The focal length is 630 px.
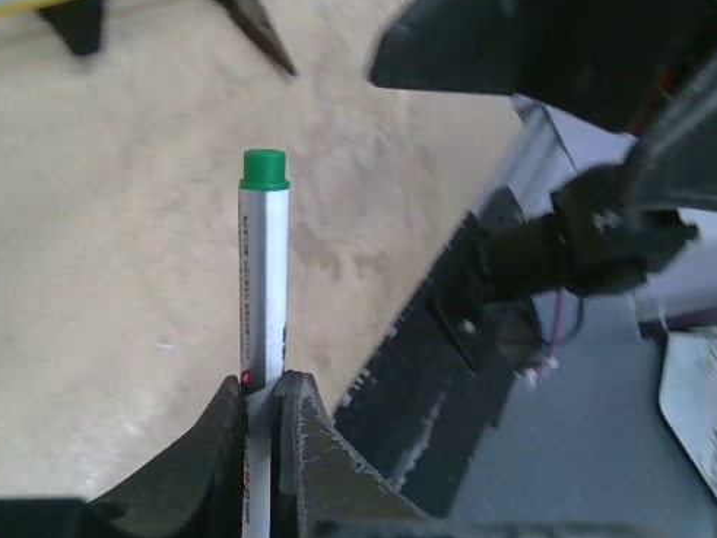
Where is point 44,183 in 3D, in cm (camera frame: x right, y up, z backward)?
(-13.8, 3.7, -26.4)

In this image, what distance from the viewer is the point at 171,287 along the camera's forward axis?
0.301 metres

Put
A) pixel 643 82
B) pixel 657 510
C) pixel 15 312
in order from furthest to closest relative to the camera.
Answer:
pixel 657 510
pixel 15 312
pixel 643 82

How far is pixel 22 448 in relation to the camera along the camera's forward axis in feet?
0.753

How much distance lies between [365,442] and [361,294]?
0.095 meters

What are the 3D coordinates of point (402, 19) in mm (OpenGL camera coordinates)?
(11, 65, -167)

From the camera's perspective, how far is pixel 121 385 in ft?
0.878

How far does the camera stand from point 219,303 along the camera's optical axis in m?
0.321

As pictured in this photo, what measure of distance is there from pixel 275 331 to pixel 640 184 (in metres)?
0.081

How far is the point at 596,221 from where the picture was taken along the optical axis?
0.453m

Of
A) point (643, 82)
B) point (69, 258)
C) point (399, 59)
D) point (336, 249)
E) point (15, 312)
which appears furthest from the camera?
point (336, 249)

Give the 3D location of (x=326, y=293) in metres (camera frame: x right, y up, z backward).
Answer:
(-0.021, -0.015, -0.387)

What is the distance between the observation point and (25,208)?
10.02 inches

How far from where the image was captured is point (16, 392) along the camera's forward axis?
233 mm

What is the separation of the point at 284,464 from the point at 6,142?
0.232 metres

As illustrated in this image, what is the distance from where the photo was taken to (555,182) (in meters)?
0.727

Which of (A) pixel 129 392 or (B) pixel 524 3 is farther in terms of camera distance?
(A) pixel 129 392

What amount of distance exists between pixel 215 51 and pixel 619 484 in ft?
1.793

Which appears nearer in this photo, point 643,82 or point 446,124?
point 643,82

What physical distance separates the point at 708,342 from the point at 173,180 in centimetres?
89.6

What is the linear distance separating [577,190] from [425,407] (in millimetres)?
191

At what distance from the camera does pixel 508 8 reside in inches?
7.71
